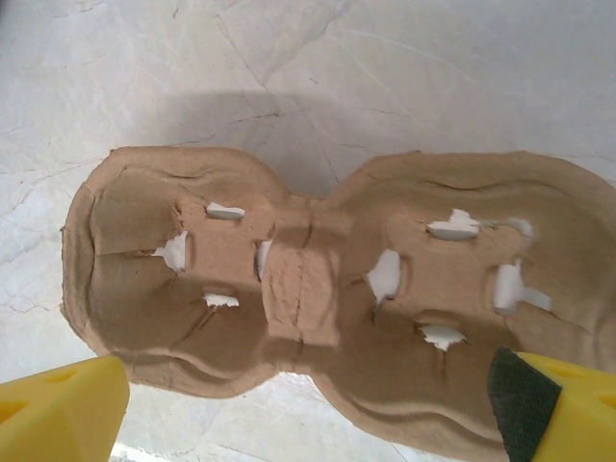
<question>Give an estimate of the distance between the cup carrier at (318,298) and the surface at (101,223). [millimetres] Tell me briefly.</question>
<answer>About 105 mm.</answer>
<question>Give an estimate of the distance between the surface at (292,218) and the surface at (337,28). [millimetres] Tell me briefly.</question>
<answer>About 91 mm.</answer>
<question>Give an estimate of the distance between the surface at (175,166) and the surface at (264,295). [millimetres] Tell me briefly.</question>
<answer>About 63 mm.</answer>
<question>Give an estimate of the distance between the surface at (175,194) and the surface at (330,260). [millimetres] Tell me briefly.</question>
<answer>About 95 mm.</answer>
